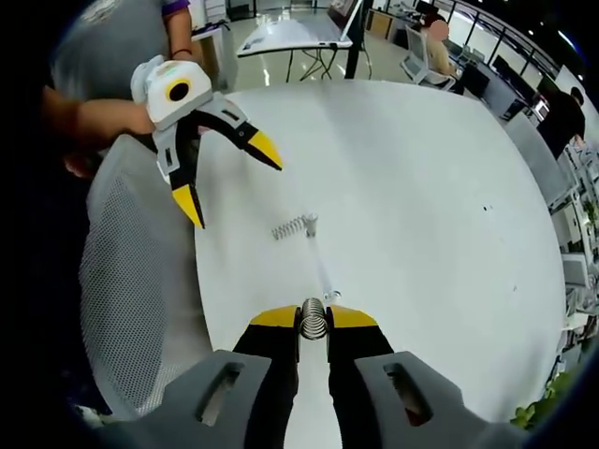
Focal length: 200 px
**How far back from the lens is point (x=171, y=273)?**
around 0.246 m

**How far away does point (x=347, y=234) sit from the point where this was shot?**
around 0.291 m

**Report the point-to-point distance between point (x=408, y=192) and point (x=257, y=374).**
around 0.356 m

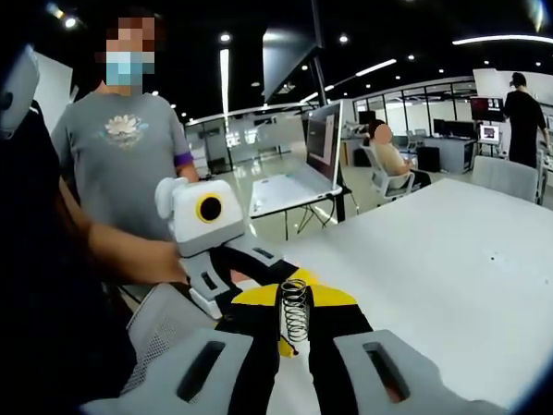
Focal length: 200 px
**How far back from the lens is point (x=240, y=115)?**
around 5.235 m

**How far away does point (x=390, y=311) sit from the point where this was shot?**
around 0.285 m

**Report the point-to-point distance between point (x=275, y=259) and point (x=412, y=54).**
around 5.316 m

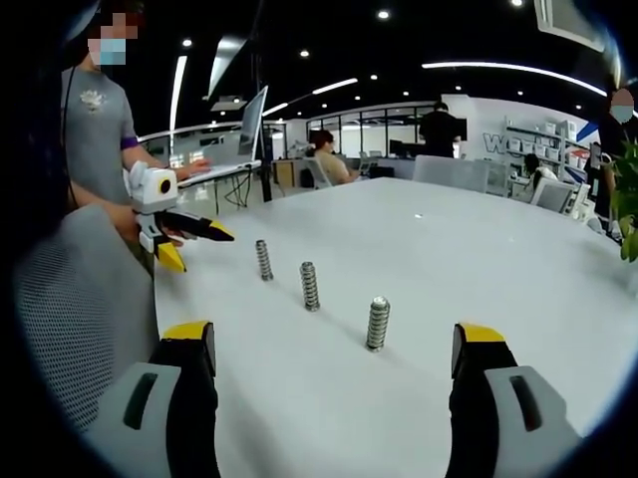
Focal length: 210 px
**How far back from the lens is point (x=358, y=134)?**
around 5.784 m

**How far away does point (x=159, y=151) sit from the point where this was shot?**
around 4.219 m

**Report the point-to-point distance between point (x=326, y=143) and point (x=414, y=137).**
around 4.450 m

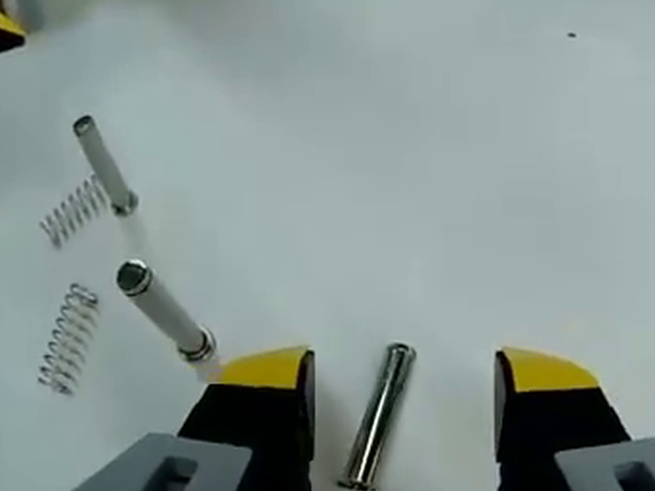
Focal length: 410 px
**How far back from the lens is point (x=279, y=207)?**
around 0.202 m

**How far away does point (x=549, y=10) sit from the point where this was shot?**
around 0.348 m

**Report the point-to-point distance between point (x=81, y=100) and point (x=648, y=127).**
around 0.455 m

